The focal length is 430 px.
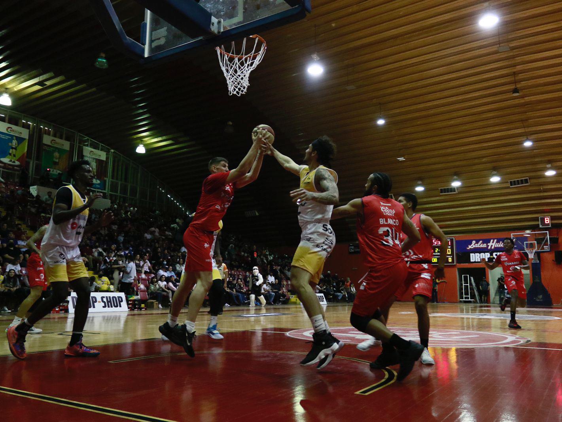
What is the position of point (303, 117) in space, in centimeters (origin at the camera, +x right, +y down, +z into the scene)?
(97, -393, 1823)

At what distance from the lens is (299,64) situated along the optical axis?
1551 cm

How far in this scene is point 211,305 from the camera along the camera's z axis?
623 cm

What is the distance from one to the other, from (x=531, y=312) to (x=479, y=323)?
22.4ft

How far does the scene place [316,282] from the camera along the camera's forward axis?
4223mm

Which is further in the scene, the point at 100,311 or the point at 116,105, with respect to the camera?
the point at 116,105

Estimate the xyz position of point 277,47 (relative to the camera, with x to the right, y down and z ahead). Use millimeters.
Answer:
(-133, -5601, 14835)

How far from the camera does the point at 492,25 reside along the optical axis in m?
12.4

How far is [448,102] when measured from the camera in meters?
16.1

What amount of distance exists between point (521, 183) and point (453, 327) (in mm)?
14038

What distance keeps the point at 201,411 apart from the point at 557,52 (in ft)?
51.3

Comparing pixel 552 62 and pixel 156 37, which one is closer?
pixel 156 37

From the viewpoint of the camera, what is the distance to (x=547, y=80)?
47.7 feet

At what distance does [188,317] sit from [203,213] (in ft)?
3.56

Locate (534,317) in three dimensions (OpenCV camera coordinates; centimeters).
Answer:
(702, 294, 1181)

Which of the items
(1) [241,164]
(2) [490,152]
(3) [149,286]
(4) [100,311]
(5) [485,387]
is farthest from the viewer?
(2) [490,152]

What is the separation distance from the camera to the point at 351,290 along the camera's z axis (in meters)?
24.9

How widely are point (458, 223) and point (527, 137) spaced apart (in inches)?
294

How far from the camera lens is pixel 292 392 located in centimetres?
289

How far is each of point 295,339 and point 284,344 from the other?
0.58 m

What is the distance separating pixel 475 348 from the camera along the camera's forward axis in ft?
16.7

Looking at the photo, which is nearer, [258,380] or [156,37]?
[258,380]

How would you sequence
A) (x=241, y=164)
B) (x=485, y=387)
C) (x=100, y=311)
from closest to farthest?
1. (x=485, y=387)
2. (x=241, y=164)
3. (x=100, y=311)
